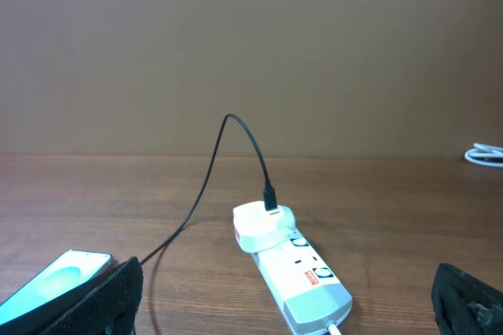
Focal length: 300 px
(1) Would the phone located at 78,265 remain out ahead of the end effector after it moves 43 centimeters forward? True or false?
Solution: False.
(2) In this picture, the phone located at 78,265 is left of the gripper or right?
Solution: left
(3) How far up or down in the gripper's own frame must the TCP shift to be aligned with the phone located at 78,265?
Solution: Down: 18.0 centimeters.
